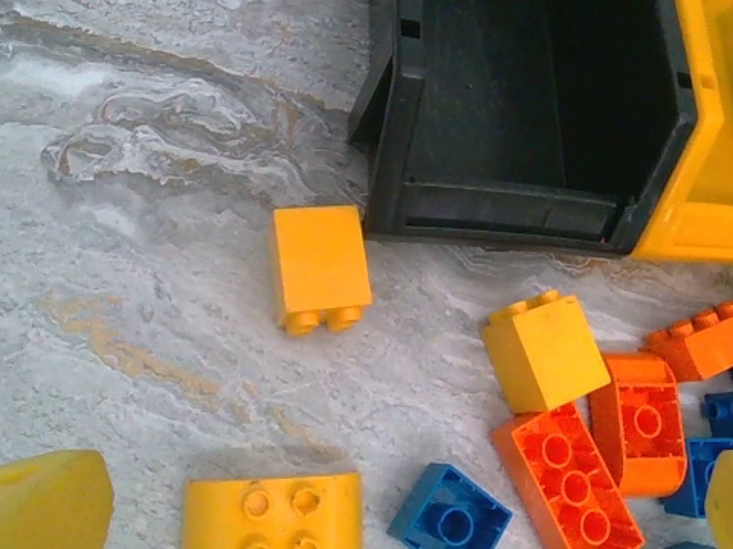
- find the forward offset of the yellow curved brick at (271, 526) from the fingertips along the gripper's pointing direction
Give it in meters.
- About 0.071 meters.
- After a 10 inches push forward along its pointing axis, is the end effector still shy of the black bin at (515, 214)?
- No.
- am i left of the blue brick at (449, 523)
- Yes.
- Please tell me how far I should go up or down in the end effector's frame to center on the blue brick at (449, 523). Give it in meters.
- Down 0.112 meters.
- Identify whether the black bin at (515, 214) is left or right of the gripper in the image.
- Right.
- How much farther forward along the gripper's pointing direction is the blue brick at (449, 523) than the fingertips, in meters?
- About 0.089 meters.
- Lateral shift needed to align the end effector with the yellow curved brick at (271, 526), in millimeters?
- Left 45 millimeters.
